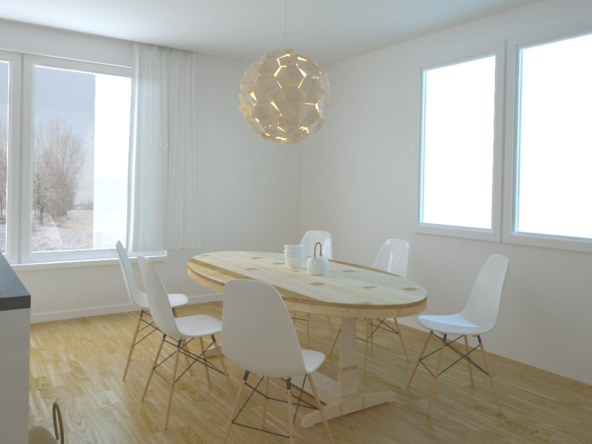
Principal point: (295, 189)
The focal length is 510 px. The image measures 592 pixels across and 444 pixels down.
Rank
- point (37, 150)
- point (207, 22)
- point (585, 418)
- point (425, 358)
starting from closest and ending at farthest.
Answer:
point (585, 418) < point (425, 358) < point (207, 22) < point (37, 150)

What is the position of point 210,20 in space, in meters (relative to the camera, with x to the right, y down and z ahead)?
(-0.73, -1.44, 4.37)

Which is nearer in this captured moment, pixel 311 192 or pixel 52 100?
pixel 52 100

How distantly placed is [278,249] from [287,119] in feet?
10.4

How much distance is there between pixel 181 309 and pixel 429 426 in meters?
3.16

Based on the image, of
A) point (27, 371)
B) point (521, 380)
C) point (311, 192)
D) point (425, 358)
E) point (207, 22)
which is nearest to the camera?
point (27, 371)

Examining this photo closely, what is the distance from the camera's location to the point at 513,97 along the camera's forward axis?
12.8 feet

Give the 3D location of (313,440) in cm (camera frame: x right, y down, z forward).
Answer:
(9, 129, 263)

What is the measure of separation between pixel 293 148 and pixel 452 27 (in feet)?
8.09

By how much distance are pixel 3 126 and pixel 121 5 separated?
5.38 feet

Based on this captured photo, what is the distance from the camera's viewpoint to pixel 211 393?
3.20 meters

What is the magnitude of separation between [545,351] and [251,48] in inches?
149

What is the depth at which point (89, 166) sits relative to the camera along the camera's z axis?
5.03 m

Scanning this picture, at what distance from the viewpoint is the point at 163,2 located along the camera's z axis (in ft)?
13.0

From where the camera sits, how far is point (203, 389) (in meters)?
3.25

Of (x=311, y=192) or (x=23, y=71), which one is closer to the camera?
(x=23, y=71)

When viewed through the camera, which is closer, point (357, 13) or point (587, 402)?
point (587, 402)

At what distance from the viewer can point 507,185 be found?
393 cm

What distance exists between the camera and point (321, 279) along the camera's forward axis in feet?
10.5

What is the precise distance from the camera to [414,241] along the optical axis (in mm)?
4779

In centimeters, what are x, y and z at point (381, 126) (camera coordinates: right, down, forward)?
(86, -64, 517)

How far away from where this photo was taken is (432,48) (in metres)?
4.63

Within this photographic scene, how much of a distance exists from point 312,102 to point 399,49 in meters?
2.13
